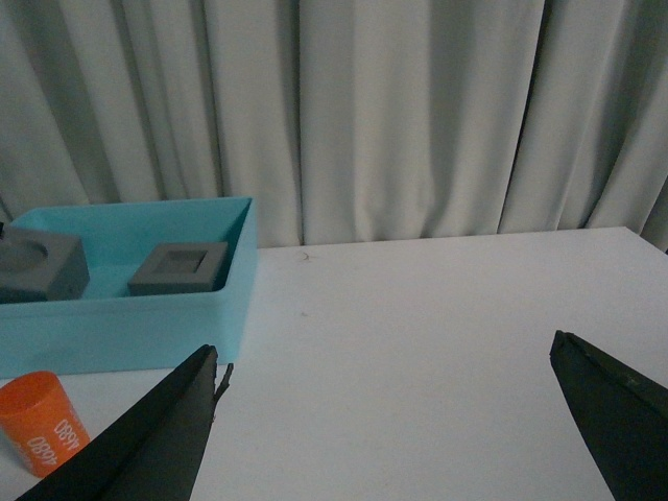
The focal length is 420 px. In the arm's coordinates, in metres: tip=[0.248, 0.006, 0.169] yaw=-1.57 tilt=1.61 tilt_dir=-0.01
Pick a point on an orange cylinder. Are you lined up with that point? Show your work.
Orange cylinder: at (42, 423)
Where the gripper would land if lowered vertically: below the picture
Error right in the picture: about -0.242 m
Error up in the picture: about 0.146 m
Picture right, in the arm's axes = (cos(yaw), sin(yaw)) = (cos(-1.57), sin(-1.57)) = (0.001, -1.000)
Picture up, in the arm's axes = (-sin(yaw), cos(yaw)) = (1.000, 0.001)
Move = error right * picture right + error up * picture up = -0.242 * (0.001, -1.000) + 0.146 * (1.000, 0.001) = (0.146, 0.242) m
Target = tip + move = (0.248, 0.006) + (0.146, 0.242) = (0.394, 0.248) m
Distance to move = sqrt(0.146^2 + 0.242^2) = 0.283 m
Lined up (within 0.02 m)? 0.283 >= 0.02, so no
